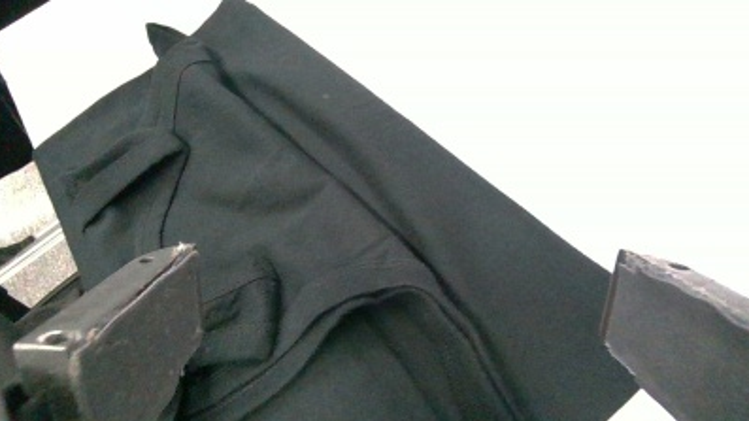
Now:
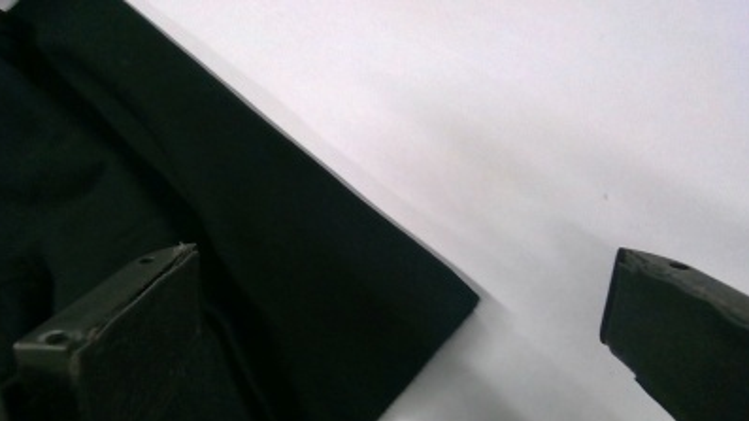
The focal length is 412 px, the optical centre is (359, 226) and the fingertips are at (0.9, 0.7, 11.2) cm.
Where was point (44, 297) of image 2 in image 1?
[276, 295]
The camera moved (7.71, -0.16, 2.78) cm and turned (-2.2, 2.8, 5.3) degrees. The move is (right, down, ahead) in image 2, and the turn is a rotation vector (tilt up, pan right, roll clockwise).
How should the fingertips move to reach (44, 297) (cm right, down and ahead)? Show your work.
Same point in image 1: (276, 295)
Lens distortion: small
With the camera's turn undone = (276, 295) rotated by (2.2, -2.8, -5.3) degrees = (261, 288)
Disparity in x = 261 - 44 = 217 px
Pixels from centre = 261 - 359 = -98 px
Depth = (focal length · move right - pixels from centre · move ahead) / disparity = (412 · 7.71 - (-98) · 2.78) / 217 = (3176.52 - (-272.44)) / 217 = 3448.96 / 217 = 15.9 cm
Right of the camera ≈ -12.3 cm
Down from the camera ≈ 2.8 cm
Offset = (right, down, depth) - fingertips = (-12.3, 2.8, 15.9) - (0.9, 0.7, 11.2) = (-13.2, 2.1, 4.7) cm
Is that point where the fingertips would close? no
